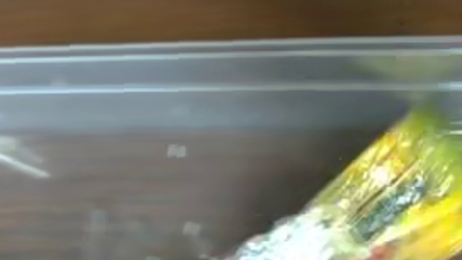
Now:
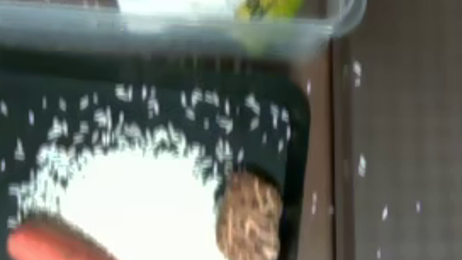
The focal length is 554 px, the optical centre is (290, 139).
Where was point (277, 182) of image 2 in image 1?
out of view
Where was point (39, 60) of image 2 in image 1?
out of view
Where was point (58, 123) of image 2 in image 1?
out of view
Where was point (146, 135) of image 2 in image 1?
out of view
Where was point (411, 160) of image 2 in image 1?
out of view
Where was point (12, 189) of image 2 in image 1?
out of view
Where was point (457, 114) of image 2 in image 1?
out of view
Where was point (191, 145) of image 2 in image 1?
out of view
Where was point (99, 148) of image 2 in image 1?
out of view
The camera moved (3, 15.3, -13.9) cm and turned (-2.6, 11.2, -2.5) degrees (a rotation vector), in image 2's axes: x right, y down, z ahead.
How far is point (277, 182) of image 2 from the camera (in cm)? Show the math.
In image 1: out of view, so can't triangulate
Estimated depth ≈ 37.4 cm
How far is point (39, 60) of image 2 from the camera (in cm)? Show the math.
In image 1: out of view, so can't triangulate
Estimated depth ≈ 36.9 cm
